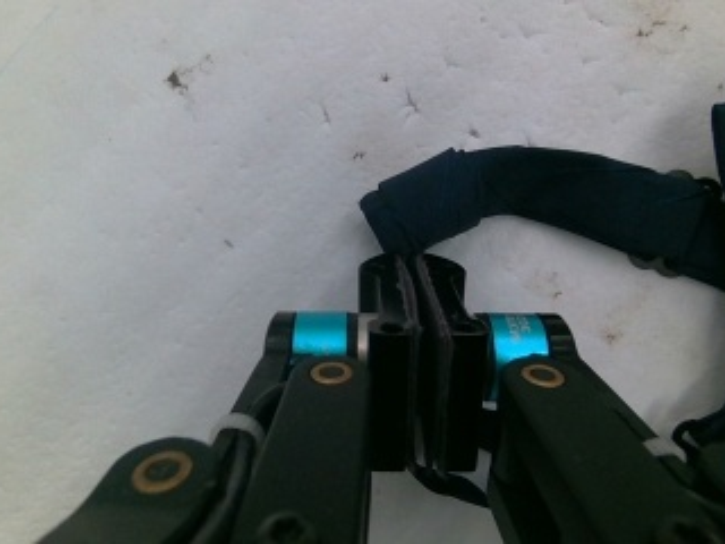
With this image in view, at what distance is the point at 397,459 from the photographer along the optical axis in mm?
80

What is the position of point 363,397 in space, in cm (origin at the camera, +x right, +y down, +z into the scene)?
(0.0, 1.7, 6.6)

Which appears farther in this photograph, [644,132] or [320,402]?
[644,132]

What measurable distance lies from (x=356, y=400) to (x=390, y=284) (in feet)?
0.092

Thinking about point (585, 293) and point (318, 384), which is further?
point (585, 293)

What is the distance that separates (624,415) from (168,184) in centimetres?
10.9

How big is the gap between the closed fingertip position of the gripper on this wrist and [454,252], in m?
0.018

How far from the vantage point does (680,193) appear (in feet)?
0.358

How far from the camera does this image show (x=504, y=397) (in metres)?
0.072

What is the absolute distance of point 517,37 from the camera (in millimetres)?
122

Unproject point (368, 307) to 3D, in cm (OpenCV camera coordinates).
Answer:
(0.1, 0.6, 9.1)

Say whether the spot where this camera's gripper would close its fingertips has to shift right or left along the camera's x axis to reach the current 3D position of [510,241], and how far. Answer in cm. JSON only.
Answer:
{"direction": "right", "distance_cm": 2.6}

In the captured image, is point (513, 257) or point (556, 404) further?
point (513, 257)

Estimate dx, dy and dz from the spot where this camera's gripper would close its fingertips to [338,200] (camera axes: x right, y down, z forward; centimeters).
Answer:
(-1.5, -2.5, 0.6)

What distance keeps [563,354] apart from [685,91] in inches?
3.25

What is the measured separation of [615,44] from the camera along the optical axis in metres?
0.120

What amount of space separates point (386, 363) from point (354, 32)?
88 mm

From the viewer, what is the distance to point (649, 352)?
11.2 cm

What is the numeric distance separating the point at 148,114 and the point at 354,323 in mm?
83

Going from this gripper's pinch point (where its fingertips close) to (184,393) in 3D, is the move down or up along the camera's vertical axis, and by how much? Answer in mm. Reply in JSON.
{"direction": "down", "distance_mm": 21}

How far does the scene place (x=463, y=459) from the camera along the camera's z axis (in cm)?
7.9

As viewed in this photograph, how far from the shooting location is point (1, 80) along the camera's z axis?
0.128m

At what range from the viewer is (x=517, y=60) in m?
0.121

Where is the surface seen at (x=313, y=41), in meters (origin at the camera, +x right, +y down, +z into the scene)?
(-0.012, -0.058, 0.124)

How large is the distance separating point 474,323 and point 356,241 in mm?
47
